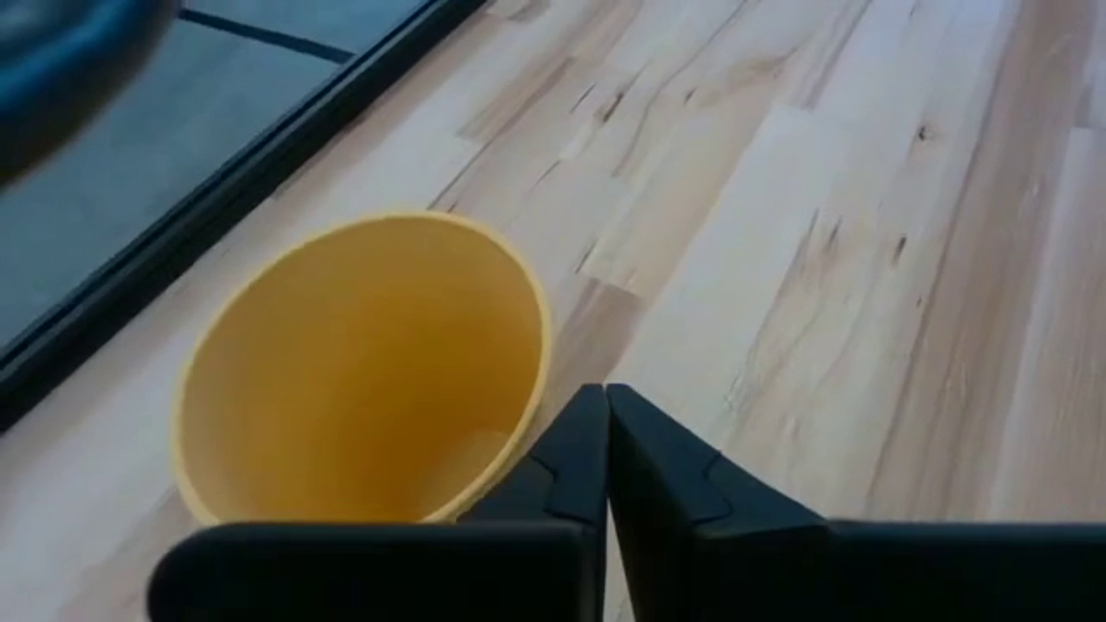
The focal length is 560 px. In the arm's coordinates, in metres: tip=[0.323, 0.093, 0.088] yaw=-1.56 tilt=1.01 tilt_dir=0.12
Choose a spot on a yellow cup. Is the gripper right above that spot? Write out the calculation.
Yellow cup: pixel (355, 389)
Going straight down, the gripper lands at: (638, 554)
Offset right in the image: about -0.065 m
Offset up in the image: about 0.021 m
Image right, in the arm's axes = (cos(yaw), sin(yaw)) = (cos(-1.56), sin(-1.56)) = (0.011, -1.000)
Image up, in the arm's axes = (-sin(yaw), cos(yaw)) = (1.000, 0.011)
Move = offset right * image right + offset up * image up = -0.065 * (0.011, -1.000) + 0.021 * (1.000, 0.011) = (0.020, 0.065) m
Target = tip + move = (0.323, 0.093) + (0.020, 0.065) = (0.343, 0.158) m
Distance to move = sqrt(0.020^2 + 0.065^2) = 0.068 m
Lined up (within 0.02 m)? 0.068 >= 0.02, so no
